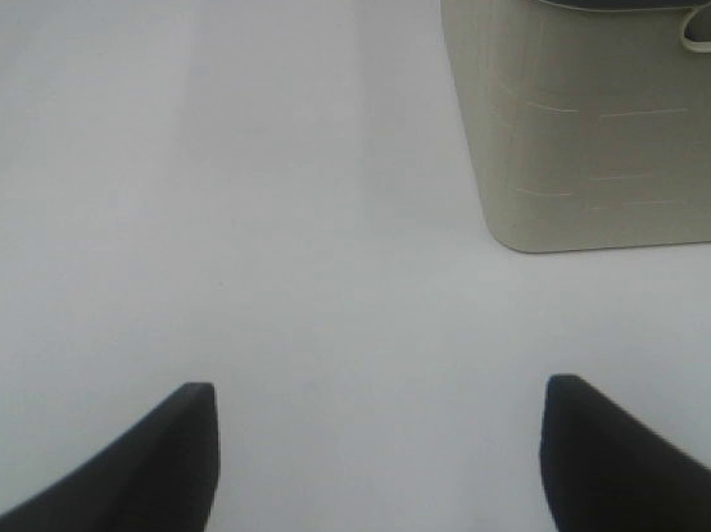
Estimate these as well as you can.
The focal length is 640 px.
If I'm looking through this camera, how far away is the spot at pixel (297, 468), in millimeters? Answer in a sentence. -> The camera is separated from the spot at pixel (297, 468) by 354 millimeters.
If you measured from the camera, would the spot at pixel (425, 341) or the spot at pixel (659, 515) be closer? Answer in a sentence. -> In the comparison between the spot at pixel (425, 341) and the spot at pixel (659, 515), the closer to the camera is the spot at pixel (659, 515).
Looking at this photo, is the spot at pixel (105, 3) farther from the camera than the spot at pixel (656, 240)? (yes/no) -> yes
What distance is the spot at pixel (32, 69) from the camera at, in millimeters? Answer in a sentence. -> Along the camera's viewing axis, the spot at pixel (32, 69) is 603 millimeters out.
